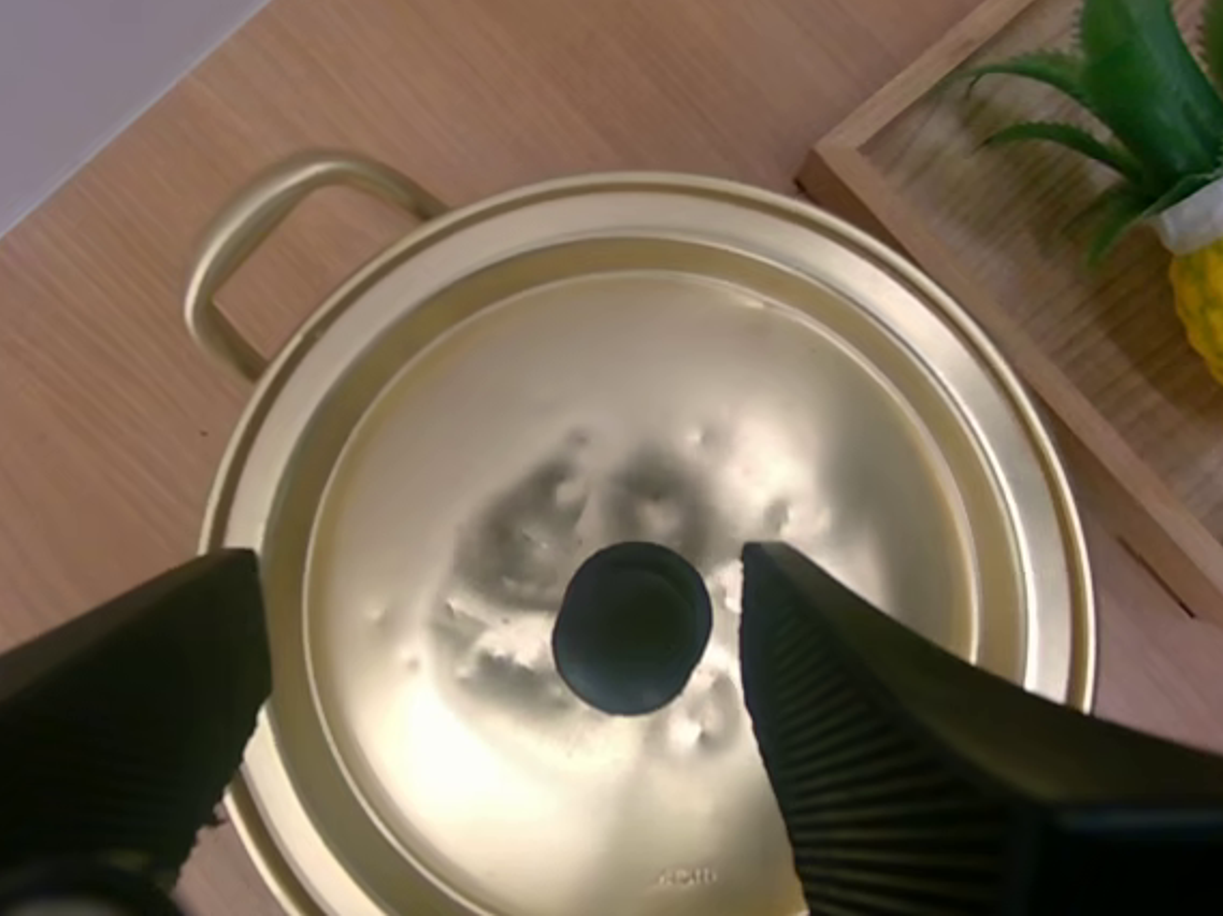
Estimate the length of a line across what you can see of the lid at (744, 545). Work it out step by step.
Physical span ≈ 16.5 cm
Endpoints: (207, 545), (1082, 545)
Span in pixels = 1082 − 207 = 875 px
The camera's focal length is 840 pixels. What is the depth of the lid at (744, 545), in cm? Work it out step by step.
Depth = focal length × physical span ÷ span in pixels = 840 × 16.5 ÷ 875 = 15.8 cm
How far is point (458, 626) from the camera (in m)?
0.160
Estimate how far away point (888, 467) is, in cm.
16.1
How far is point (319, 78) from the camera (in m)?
0.251
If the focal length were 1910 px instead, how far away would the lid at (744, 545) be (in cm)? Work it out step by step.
Depth = focal length × physical span ÷ span in pixels = 1910 × 16.5 ÷ 875 = 36.0 cm
